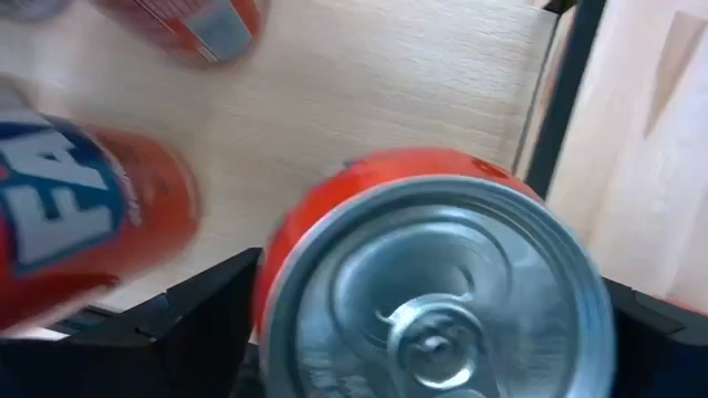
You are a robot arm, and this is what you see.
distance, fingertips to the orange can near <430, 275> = 4 cm.
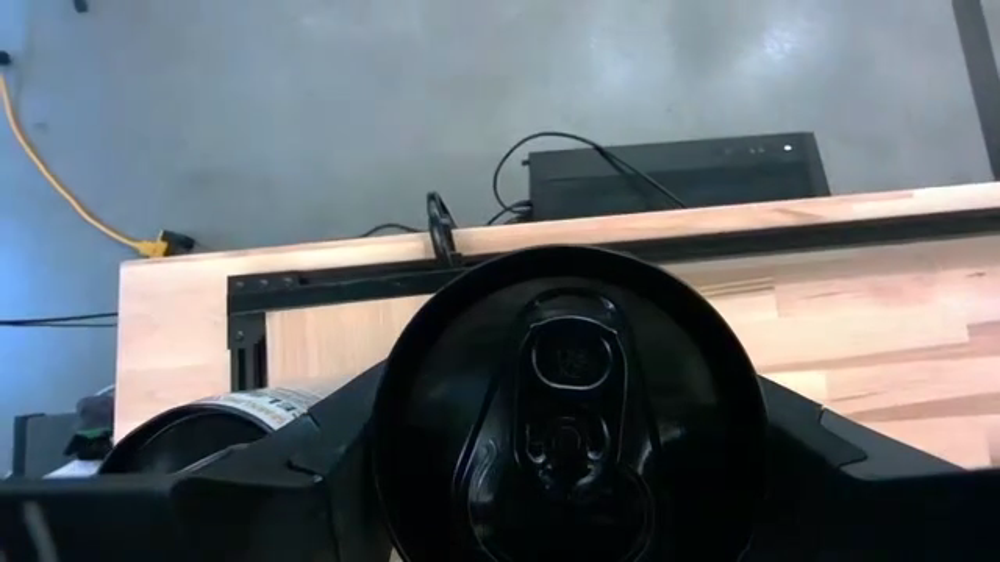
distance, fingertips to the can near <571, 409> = 4 cm.
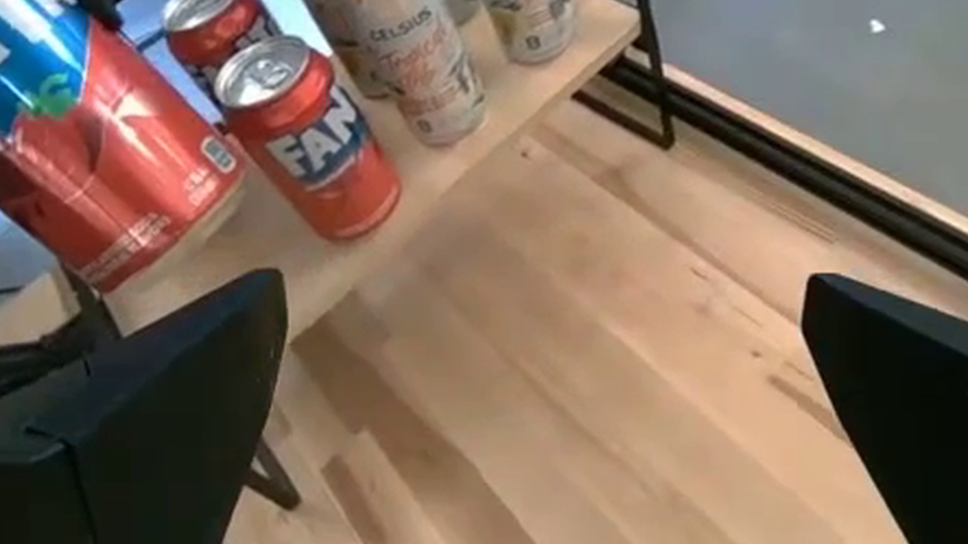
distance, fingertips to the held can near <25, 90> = 18 cm.
